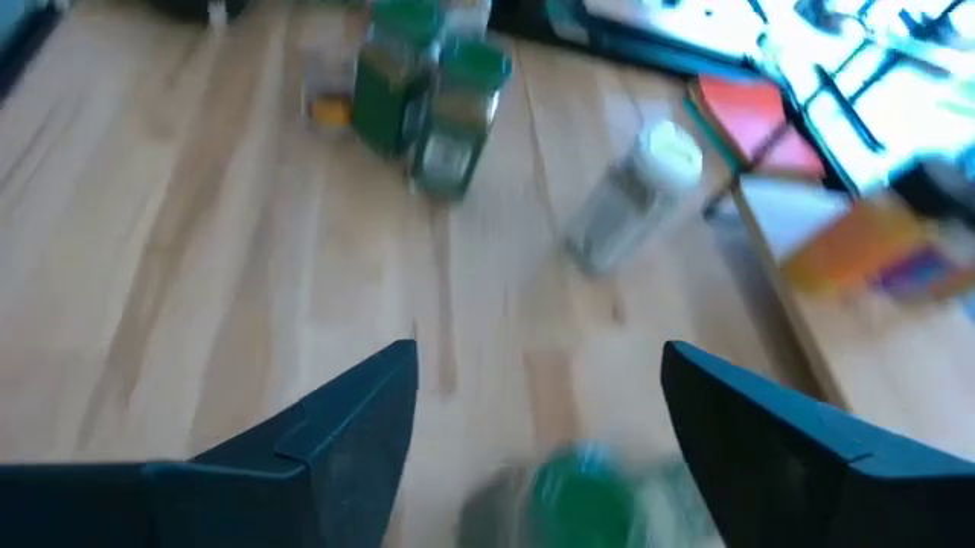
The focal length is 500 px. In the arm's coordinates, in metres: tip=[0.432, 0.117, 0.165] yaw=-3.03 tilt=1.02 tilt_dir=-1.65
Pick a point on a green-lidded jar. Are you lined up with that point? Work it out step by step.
Green-lidded jar: at (579, 480)
Spot straight below the gripper: (413, 511)
Error right in the picture ≈ 0.041 m
Error up in the picture ≈ -0.007 m (measured parallel to the ground, though from here the point appears above the landing spot)
Picture right, in the arm's axes = (cos(yaw), sin(yaw)) = (cos(-3.03), sin(-3.03)) = (-0.994, -0.111)
Picture up, in the arm's axes = (-sin(yaw), cos(yaw)) = (0.111, -0.994)
Move = error right × picture right + error up × picture up = 0.041 × (-0.994, -0.111) + (-0.007) × (0.111, -0.994) = (-0.042, 0.002) m
Target = tip + move = (0.432, 0.117) + (-0.042, 0.002) = (0.390, 0.119) m
Length of the move = √((-0.042)² + 0.002²) = 0.042 m
Lined up (within 0.02 m)? 0.042 ≥ 0.02, so no
